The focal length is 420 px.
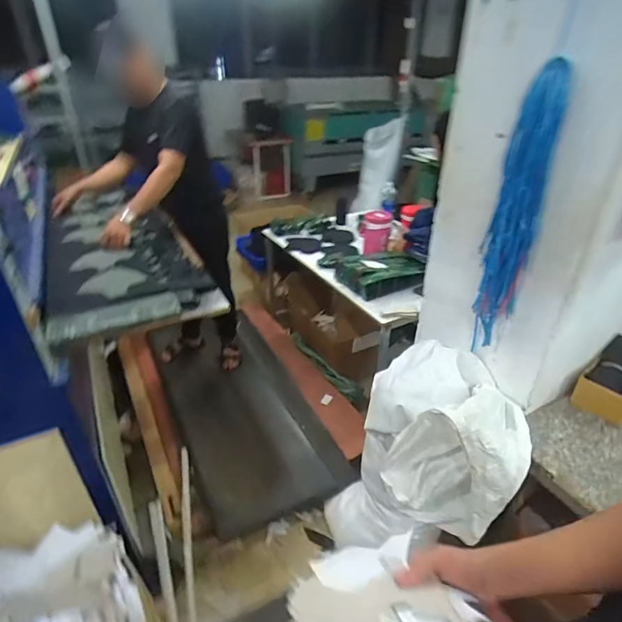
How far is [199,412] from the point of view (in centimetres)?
232.4

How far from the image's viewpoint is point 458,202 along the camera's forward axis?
3.963 ft

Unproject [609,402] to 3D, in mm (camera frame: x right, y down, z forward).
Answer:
(910, 279, 1268)

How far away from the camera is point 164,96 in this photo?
2049 millimetres

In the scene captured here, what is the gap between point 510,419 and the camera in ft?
3.742

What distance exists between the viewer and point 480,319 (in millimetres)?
1239

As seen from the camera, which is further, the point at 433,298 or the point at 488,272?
the point at 433,298

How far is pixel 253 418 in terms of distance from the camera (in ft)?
7.422

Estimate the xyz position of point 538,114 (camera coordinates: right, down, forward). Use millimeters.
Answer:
(503, -433, 919)

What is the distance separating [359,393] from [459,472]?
1151 mm

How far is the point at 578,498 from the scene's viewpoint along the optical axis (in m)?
1.059

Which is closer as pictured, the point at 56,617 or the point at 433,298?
the point at 56,617

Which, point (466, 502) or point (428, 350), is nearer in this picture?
point (466, 502)

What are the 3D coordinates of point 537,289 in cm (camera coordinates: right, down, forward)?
(63.4, -6.2, 116.7)

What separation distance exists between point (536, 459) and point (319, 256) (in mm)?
1438

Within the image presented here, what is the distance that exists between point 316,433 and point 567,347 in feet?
3.812

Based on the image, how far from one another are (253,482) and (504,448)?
1.093 metres

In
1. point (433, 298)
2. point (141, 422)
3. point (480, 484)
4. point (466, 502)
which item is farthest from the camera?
point (141, 422)

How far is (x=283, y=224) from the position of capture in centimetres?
271.4

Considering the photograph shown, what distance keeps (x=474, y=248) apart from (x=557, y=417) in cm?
56.8

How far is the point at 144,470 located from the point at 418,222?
180.4 cm

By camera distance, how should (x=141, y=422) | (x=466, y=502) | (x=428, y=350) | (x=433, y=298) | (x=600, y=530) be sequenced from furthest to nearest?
(x=141, y=422) > (x=433, y=298) > (x=428, y=350) > (x=466, y=502) > (x=600, y=530)

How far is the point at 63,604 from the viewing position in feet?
3.634
